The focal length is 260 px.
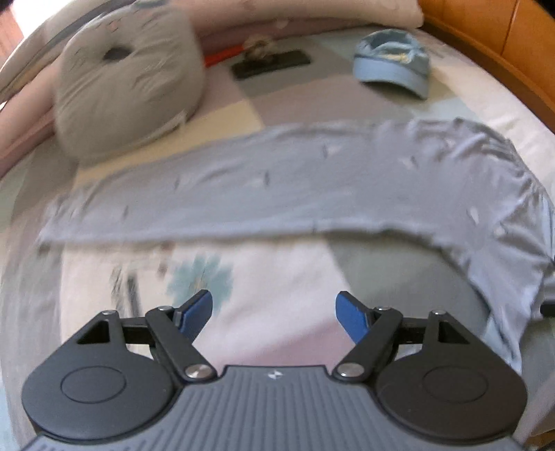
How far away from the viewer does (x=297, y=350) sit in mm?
216

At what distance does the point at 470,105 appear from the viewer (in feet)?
1.170

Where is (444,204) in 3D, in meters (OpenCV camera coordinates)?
(0.205, -0.034, 0.261)

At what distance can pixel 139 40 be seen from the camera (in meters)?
0.320

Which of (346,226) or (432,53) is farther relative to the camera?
(432,53)

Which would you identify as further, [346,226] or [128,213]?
[128,213]

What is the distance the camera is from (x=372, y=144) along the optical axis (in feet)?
1.039

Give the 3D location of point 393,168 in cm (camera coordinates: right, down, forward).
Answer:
(15.0, -8.1, 29.4)

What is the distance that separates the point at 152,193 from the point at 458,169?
0.422 m

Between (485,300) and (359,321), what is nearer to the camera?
(359,321)

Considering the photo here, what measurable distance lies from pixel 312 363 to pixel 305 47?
2.015 feet

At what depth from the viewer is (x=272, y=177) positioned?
12.10 inches

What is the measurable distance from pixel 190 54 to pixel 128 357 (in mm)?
456

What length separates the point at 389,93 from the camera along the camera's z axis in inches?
14.68

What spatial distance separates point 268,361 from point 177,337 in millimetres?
162

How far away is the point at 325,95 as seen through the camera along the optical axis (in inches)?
14.94

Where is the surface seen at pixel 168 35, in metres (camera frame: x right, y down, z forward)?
(-0.185, -0.344, 0.325)

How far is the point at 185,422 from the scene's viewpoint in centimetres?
4.1

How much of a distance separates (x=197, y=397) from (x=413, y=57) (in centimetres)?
57.4

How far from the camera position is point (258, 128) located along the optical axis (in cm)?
35.3

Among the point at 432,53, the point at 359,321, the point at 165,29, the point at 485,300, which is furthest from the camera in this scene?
the point at 432,53

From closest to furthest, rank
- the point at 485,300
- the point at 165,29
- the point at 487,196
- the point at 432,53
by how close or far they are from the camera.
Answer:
the point at 485,300 < the point at 487,196 < the point at 165,29 < the point at 432,53

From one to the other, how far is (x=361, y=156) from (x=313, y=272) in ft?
0.544
